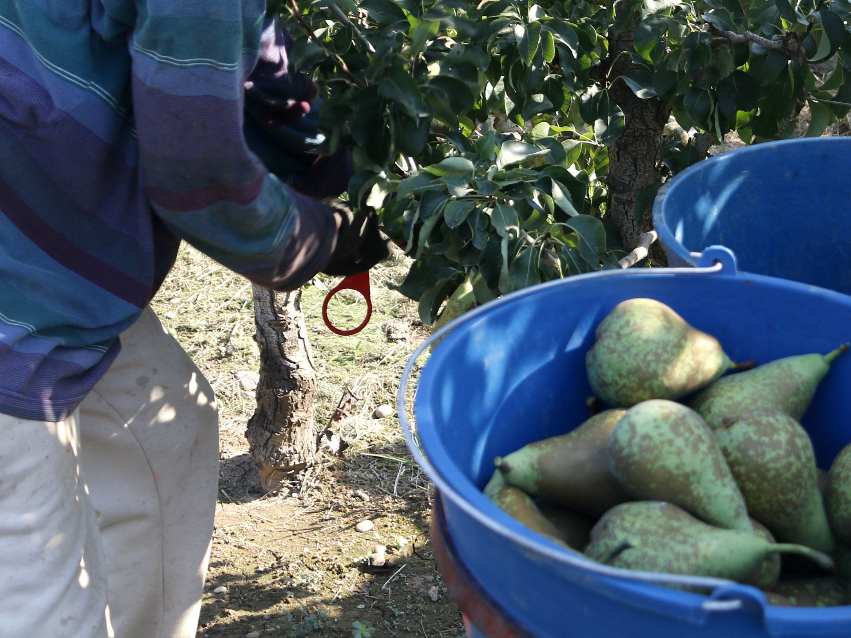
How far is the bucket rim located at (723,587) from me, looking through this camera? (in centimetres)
72.4 cm
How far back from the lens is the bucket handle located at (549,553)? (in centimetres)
75.5 cm
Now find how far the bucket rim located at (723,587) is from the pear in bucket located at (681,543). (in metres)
0.103 m
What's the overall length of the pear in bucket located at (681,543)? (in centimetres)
13.3 cm
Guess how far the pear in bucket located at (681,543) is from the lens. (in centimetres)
82.7 cm
